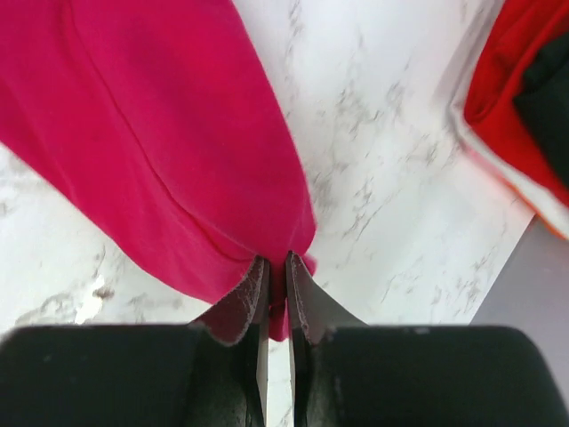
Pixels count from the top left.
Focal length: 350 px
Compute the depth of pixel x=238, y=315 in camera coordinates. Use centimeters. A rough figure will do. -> Around 8cm
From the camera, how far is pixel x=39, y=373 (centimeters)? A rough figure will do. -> Around 3cm
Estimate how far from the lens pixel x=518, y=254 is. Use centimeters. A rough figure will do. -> Around 40cm
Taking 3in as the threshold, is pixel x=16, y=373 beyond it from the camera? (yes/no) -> No
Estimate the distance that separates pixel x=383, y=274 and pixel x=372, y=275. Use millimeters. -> Around 13mm
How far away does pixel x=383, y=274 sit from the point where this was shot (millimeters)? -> Around 328mm
